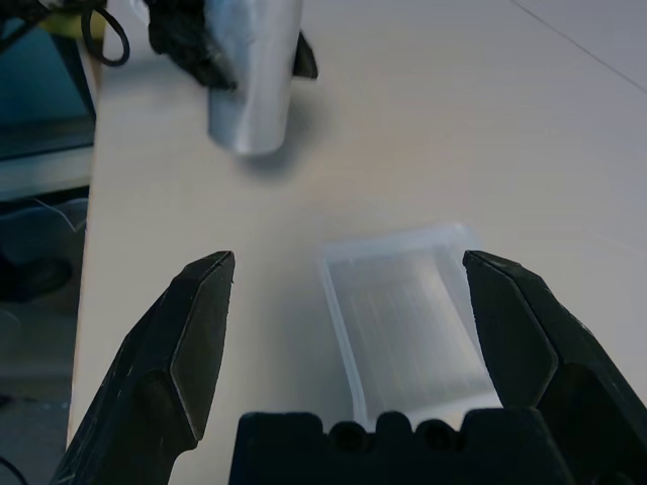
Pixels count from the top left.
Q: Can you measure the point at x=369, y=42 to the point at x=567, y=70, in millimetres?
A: Best guess: 263 millimetres.
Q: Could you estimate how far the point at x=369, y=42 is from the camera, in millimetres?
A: It's roughly 559 millimetres from the lens.
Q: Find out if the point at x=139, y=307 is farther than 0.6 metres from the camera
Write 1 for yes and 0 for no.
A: 0
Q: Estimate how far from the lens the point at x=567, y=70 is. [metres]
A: Maybe 0.513 metres.
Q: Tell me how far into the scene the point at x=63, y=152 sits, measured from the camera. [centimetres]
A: Estimated at 126.3 centimetres.
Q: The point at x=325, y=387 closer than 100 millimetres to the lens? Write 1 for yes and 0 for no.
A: 0
